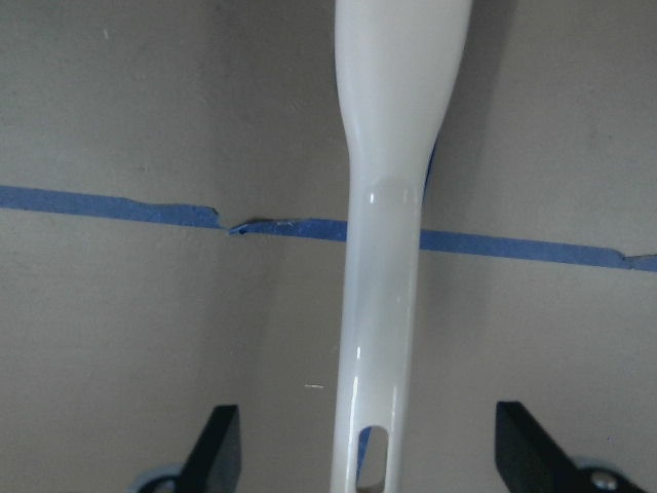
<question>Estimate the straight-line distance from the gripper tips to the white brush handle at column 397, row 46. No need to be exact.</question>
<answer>12 centimetres</answer>
